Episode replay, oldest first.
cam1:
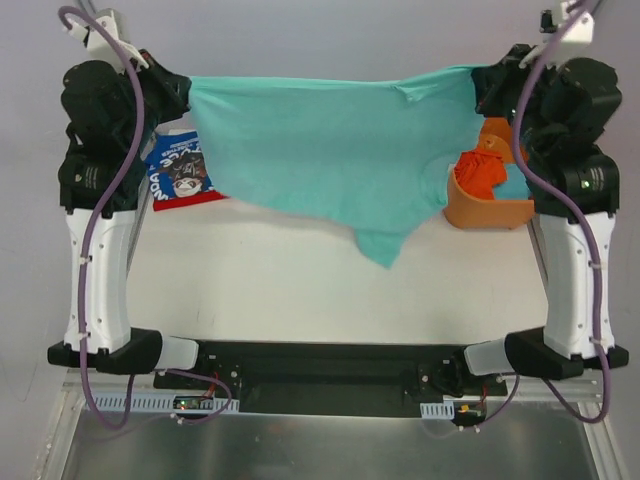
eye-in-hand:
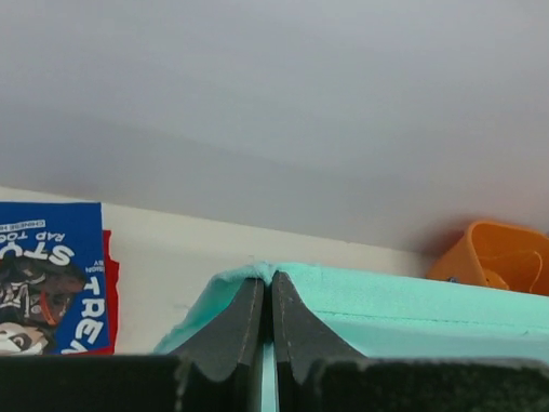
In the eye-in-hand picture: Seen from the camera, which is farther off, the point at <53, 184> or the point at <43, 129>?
the point at <53, 184>
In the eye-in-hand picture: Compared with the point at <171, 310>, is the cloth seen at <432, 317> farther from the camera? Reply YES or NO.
NO
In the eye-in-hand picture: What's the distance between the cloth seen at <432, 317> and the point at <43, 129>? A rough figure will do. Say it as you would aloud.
twenty-four inches
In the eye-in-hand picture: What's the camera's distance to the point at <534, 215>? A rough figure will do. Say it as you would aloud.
thirty-five inches
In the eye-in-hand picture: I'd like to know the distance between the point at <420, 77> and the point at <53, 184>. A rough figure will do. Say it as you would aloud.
twenty-four inches
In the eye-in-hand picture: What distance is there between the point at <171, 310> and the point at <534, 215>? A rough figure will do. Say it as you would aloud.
thirty inches
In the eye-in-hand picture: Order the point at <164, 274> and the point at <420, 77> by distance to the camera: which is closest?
the point at <420, 77>
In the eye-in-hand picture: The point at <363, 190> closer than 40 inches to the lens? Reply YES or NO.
YES
